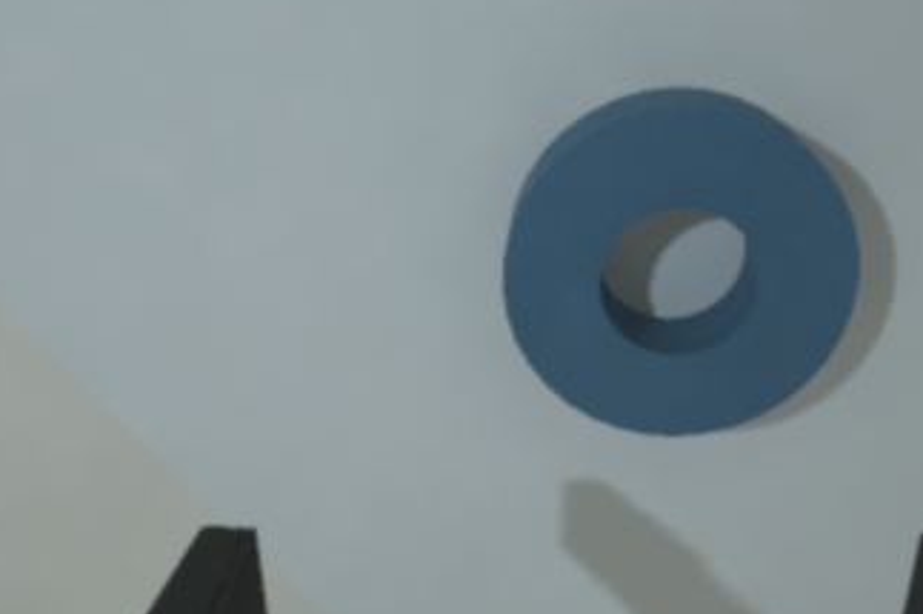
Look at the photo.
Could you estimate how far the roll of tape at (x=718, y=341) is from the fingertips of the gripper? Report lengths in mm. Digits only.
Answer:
73
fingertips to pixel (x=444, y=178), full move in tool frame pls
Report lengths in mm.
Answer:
27 left / 36 up / 86 forward
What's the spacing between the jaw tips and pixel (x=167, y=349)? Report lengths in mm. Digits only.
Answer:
129
